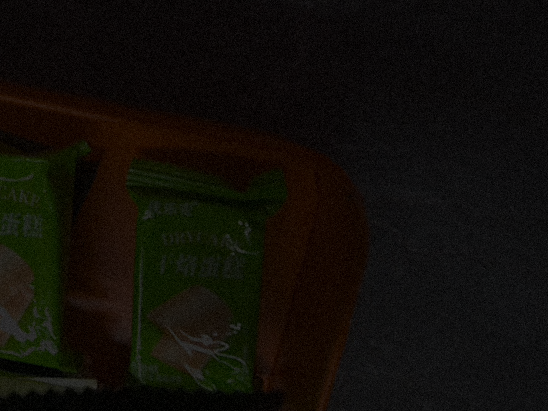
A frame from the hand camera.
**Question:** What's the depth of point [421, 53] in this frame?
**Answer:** approximately 19.0 cm

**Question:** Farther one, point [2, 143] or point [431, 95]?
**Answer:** point [431, 95]

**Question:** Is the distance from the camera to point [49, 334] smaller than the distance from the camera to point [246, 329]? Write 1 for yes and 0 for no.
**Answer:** 1

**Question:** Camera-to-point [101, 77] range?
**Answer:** approximately 17.5 cm

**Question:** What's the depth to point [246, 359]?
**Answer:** approximately 17.9 cm

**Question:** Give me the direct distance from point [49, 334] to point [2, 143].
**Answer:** approximately 6.4 cm

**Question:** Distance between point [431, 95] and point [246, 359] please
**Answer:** approximately 10.2 cm

